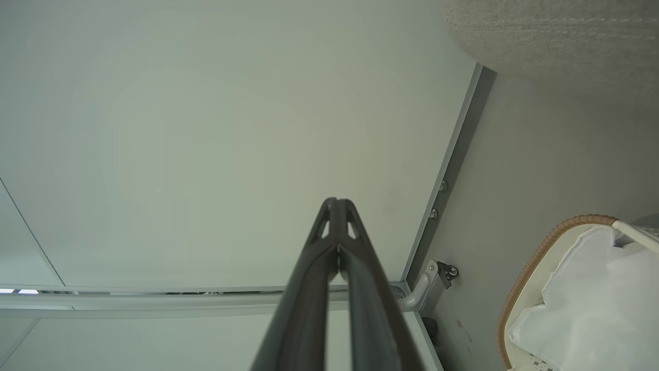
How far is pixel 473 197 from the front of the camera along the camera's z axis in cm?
68.7

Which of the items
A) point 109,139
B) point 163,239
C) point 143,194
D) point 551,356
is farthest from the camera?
point 163,239

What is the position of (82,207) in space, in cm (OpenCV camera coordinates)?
(-66.0, 6.1, 64.7)

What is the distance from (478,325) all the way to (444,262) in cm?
20.1

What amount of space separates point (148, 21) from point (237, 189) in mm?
408

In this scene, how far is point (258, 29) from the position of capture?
513 millimetres

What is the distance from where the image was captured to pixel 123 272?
2.552ft

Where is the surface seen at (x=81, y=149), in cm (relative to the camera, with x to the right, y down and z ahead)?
(-59.1, -8.4, 57.5)

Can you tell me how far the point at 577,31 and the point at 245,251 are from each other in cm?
82.9

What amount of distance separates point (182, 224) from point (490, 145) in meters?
0.862

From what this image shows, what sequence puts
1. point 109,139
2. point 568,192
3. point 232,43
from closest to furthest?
point 568,192 → point 232,43 → point 109,139

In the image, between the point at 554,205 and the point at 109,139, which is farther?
the point at 109,139

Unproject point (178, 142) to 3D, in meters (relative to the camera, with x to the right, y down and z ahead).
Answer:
(-0.362, -0.102, 0.600)

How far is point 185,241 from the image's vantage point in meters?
0.745

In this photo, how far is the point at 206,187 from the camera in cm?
66.7

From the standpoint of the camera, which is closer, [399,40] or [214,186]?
[399,40]

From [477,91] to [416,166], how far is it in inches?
9.66

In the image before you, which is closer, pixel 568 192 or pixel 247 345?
pixel 568 192

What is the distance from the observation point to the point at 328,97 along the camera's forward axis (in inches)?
23.42

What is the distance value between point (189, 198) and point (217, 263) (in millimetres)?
251

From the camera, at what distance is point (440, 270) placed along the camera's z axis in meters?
0.732

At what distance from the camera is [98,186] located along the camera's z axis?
62.5 centimetres

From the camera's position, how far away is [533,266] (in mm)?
357
